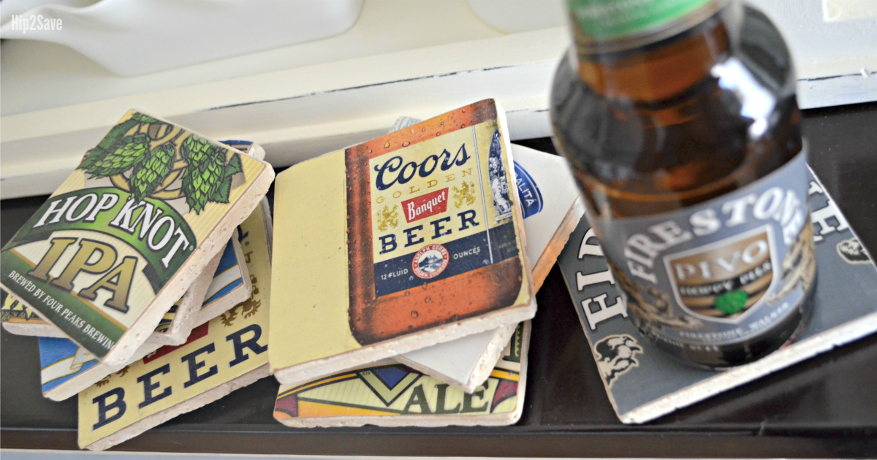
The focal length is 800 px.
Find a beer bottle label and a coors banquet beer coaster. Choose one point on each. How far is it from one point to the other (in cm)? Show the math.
Beer bottle label: at (718, 262), depth ≈ 23.2 cm
Coors banquet beer coaster: at (397, 244), depth ≈ 32.3 cm
Difference in the image plane ≈ 9.8 cm
Depth difference = 32.3 - 23.2 = 9.1 cm
Distance = √(difference in the image plane² + depth difference²) = √(9.8² + 9.1²) = 13.4 cm
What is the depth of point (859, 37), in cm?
32.2
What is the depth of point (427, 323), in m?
0.295
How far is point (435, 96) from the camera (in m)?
0.382
